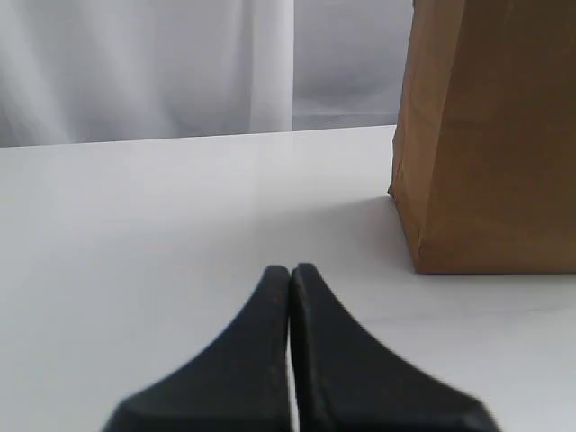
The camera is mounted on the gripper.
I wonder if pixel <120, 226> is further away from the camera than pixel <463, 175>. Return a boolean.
true
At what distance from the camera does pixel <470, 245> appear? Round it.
0.36 meters
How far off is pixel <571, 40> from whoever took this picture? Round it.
0.28 meters
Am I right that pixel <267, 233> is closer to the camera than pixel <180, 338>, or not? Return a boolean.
false
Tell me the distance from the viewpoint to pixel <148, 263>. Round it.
0.42 meters
